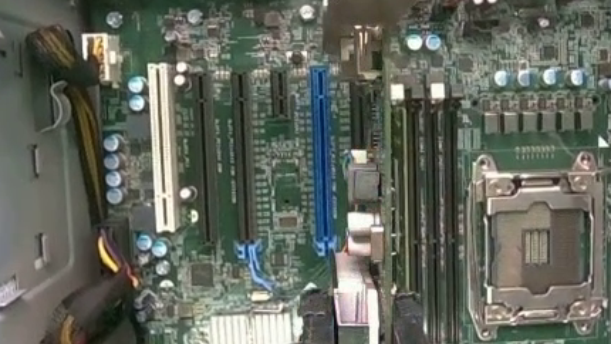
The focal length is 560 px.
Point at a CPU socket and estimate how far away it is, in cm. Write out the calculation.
Position in the image: (534, 221)
Edge pixels: (533, 171), (537, 323)
Size in pixels = √((537 − 533)² + (323 − 171)²) = 152 px
Physical size ≈ 8.4 cm
Distance = focal length × physical size ÷ size in pixels = 560 × 8.4 ÷ 152 = 30.9 cm
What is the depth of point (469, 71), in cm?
29.6
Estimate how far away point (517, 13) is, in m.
0.296
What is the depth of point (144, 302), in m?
0.292
